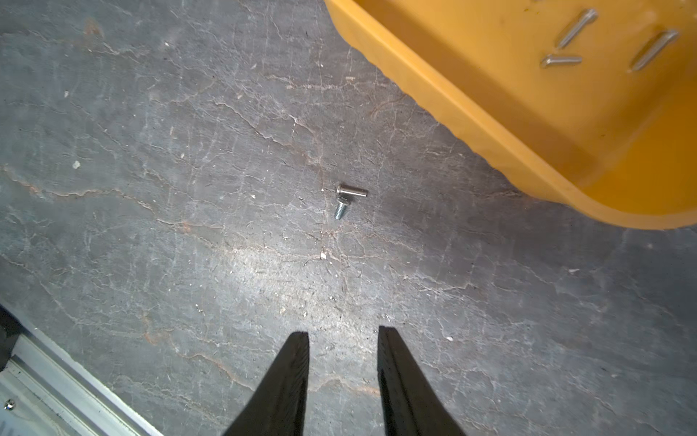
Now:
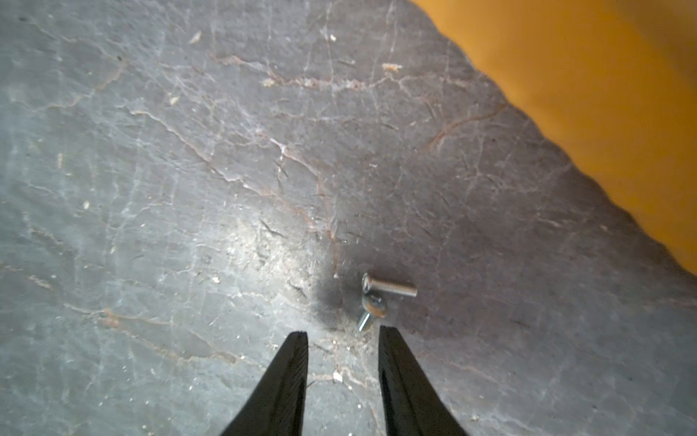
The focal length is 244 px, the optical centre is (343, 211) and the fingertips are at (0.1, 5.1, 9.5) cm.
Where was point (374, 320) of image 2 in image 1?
[344, 213]
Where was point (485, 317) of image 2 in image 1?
[406, 209]
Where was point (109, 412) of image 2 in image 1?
[174, 296]
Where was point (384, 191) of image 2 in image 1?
[348, 140]
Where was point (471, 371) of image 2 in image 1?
[400, 245]
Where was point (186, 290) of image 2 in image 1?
[235, 204]
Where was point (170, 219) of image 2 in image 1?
[230, 161]
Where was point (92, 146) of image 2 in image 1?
[191, 122]
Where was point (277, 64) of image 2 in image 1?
[294, 78]
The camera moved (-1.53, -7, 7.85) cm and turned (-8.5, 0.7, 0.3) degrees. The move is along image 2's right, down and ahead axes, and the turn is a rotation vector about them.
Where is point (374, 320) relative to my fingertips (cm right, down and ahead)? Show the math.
Same point in image 1: (344, 213)
Lens distortion: small
Corrected for the turn = (344, 213) rotated by (8.5, -0.7, -0.3) degrees = (341, 177)
Disparity in y = 177 - 320 = -143 px
Pixels from centre = 177 - 211 = -34 px
Depth = (focal length * move down - pixels from centre * move ahead) / disparity = (244 * (-7) - (-34) * 7.85) / (-143) = (-1708 - (-266.9)) / (-143) = -1441.1 / (-143) = 10.1 cm
Right of the camera ≈ 1.3 cm
Down from the camera ≈ 4.2 cm
From the fingertips = (right, down, depth) - fingertips = (1.3, 4.2, 10.1) - (0.1, 5.1, 9.5) = (1.2, -0.9, 0.6) cm
If I closed now, would that point be between the fingertips? maybe
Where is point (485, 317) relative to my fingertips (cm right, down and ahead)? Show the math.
Same point in image 1: (406, 209)
Lens distortion: small
Corrected for the turn = (406, 209) rotated by (8.5, -0.7, -0.3) degrees = (403, 172)
Disparity in y = 172 - 317 = -145 px
Pixels from centre = 172 - 211 = -39 px
Depth = (focal length * move down - pixels from centre * move ahead) / disparity = (244 * (-7) - (-39) * 7.85) / (-145) = (-1708 - (-306.15)) / (-145) = -1401.85 / (-145) = 9.7 cm
Right of the camera ≈ 5.7 cm
Down from the camera ≈ 3.9 cm
From the fingertips = (right, down, depth) - fingertips = (5.7, 3.9, 9.7) - (0.1, 5.1, 9.5) = (5.6, -1.2, 0.2) cm
If I closed now, would that point be between the fingertips? no
